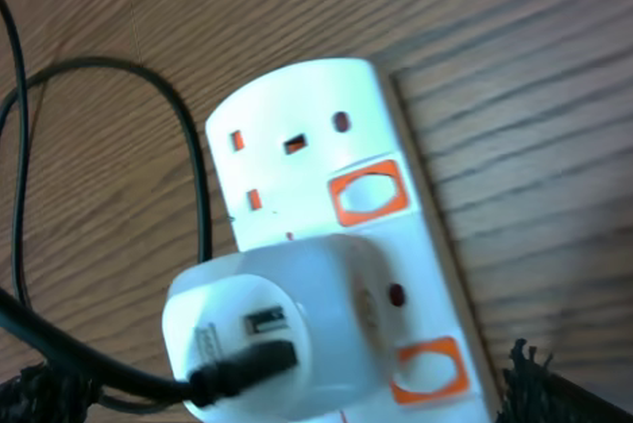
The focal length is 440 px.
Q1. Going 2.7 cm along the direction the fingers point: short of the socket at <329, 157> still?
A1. Yes

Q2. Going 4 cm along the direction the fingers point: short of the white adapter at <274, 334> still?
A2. No

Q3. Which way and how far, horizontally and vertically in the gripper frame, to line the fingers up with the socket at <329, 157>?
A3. Right 1.0 cm / up 3.3 cm

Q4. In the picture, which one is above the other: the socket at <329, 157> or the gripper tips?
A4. The socket at <329, 157>

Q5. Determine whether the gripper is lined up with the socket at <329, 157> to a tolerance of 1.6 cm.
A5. No

